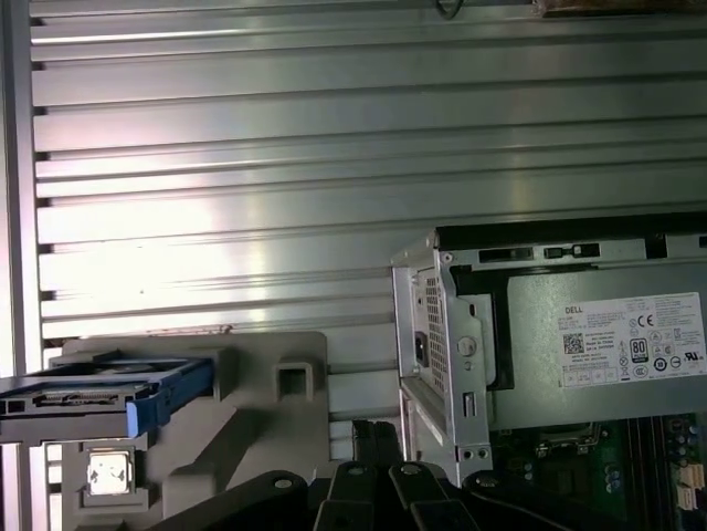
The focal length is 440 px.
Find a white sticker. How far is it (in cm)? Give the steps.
Position in the image: (642, 337)
Opposite edges: (627, 299), (634, 380)
Apparent size = √((634 − 627)² + (380 − 299)²) = 81 px
Physical size ≈ 4.2 cm
Distance from the camera = focal length × physical size ÷ apparent size = 440 × 4.2 ÷ 81 = 22.8 cm
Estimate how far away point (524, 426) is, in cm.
21.7
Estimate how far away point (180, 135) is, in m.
0.376
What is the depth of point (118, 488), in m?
0.340
